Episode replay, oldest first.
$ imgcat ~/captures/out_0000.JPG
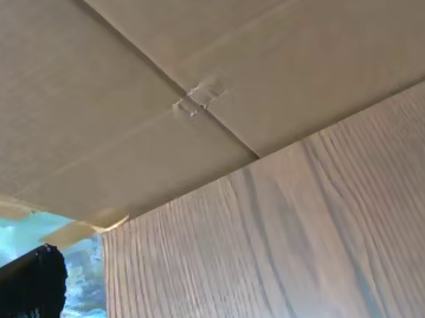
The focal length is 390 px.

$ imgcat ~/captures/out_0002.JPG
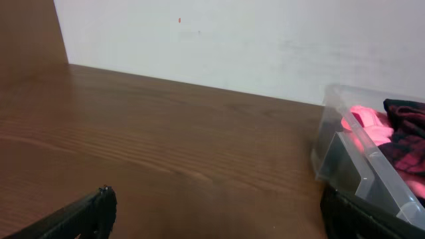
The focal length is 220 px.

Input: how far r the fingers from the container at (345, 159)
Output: 8.8 inches.
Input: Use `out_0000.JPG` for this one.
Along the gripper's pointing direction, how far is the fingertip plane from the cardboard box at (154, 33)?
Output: 7.4 inches.
